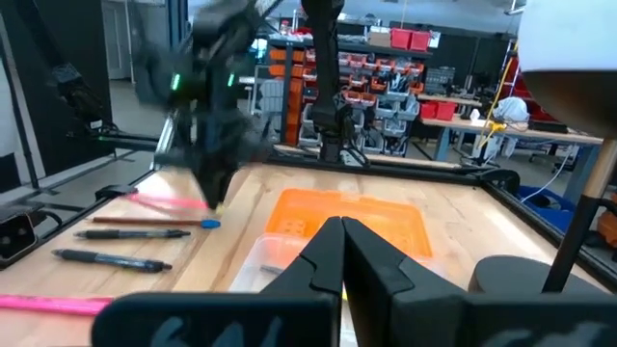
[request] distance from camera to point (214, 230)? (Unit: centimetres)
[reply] From the viewpoint of this photo, point (214, 230) is 43.8cm away.
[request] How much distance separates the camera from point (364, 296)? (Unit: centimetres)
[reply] Point (364, 296) sits 7.5cm from the camera.
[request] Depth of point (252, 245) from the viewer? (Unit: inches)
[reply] From the lens, point (252, 245) is about 16.3in away.
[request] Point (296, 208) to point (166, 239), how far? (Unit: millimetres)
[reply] The actual distance between point (296, 208) and point (166, 239) is close to 204mm.
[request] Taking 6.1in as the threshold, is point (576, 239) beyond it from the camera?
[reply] Yes.
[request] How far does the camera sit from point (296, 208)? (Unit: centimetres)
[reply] Point (296, 208) is at a depth of 52.1cm.
